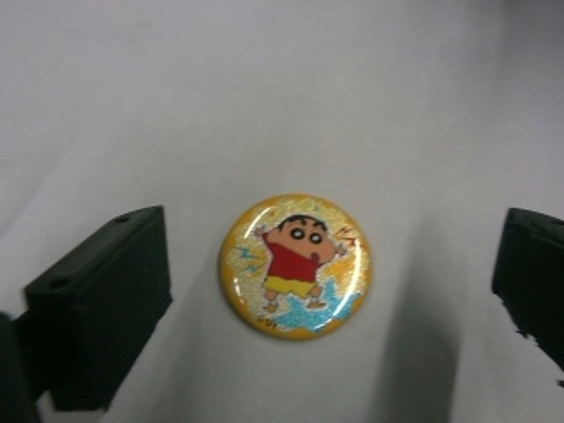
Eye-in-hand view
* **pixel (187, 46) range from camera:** 158 millimetres
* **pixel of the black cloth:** no black cloth in this image
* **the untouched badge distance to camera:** 110 millimetres
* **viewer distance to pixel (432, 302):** 113 millimetres
